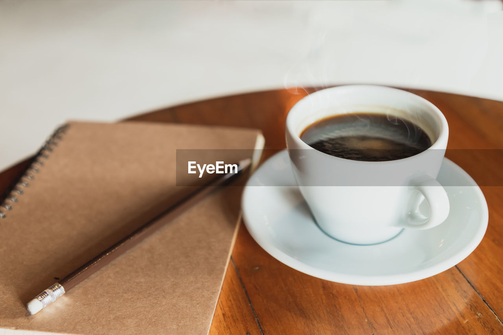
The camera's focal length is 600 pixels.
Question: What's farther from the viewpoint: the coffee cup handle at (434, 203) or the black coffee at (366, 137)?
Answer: The black coffee is farther.

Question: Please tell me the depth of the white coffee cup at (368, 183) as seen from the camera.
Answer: 324 mm, roughly.

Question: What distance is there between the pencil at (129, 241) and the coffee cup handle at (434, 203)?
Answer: Close to 181 mm.

